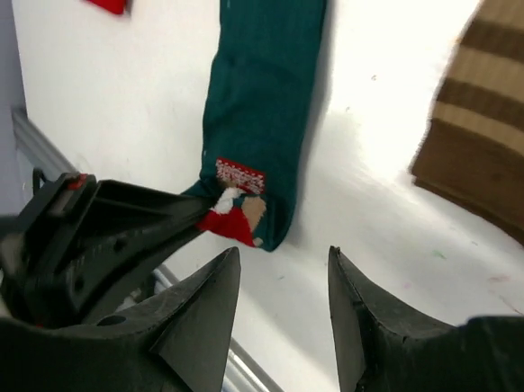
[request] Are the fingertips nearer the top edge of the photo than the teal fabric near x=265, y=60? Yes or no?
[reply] No.
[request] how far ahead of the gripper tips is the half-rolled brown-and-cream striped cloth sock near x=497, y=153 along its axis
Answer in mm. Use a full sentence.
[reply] The forward offset of the half-rolled brown-and-cream striped cloth sock near x=497, y=153 from the gripper's fingertips along the tool axis is 39 mm.
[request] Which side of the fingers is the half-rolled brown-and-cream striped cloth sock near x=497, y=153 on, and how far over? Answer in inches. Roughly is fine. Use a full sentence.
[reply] Relative to the jaws, the side-to-side position of the half-rolled brown-and-cream striped cloth sock near x=497, y=153 is 4 in to the right.
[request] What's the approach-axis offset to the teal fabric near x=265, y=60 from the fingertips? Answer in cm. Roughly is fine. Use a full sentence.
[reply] The remaining forward travel before the fingers are even with the teal fabric near x=265, y=60 is 12 cm.
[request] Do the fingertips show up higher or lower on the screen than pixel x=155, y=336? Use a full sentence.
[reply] In the image, the fingertips appear higher than pixel x=155, y=336.
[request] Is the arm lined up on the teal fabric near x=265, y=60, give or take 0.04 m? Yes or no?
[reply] yes
